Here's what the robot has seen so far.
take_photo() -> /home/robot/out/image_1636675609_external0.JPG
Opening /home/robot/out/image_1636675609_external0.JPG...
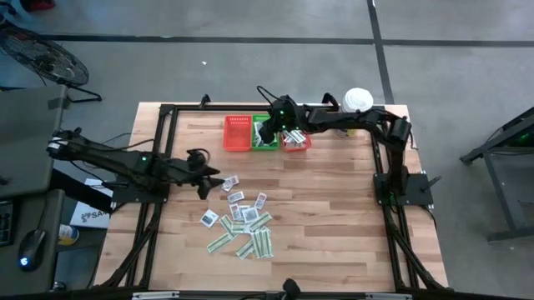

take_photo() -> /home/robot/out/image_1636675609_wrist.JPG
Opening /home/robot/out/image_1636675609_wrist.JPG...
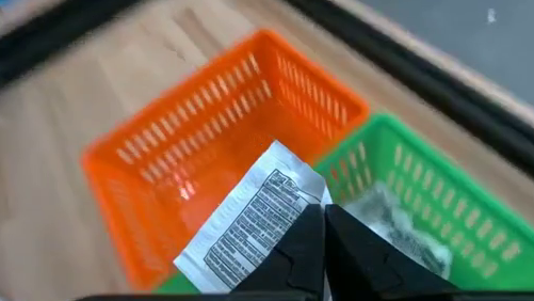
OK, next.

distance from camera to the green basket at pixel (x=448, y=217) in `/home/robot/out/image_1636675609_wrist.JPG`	17.4 cm
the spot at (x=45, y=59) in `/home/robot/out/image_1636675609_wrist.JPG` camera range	40.4 cm
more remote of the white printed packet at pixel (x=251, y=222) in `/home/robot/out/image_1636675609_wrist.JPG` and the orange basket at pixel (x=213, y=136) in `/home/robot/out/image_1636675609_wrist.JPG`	the orange basket
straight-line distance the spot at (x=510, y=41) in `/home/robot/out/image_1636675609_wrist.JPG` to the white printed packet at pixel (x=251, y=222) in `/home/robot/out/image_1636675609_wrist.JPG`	115.7 cm
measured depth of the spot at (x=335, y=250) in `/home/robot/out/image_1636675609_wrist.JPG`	8.2 cm
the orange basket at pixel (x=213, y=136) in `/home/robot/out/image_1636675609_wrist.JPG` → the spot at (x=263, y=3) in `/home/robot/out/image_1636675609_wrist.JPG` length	16.7 cm
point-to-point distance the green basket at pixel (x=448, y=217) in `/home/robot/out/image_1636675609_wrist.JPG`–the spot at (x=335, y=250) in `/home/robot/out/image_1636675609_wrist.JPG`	12.2 cm
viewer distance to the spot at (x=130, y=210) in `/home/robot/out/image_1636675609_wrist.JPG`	21.4 cm
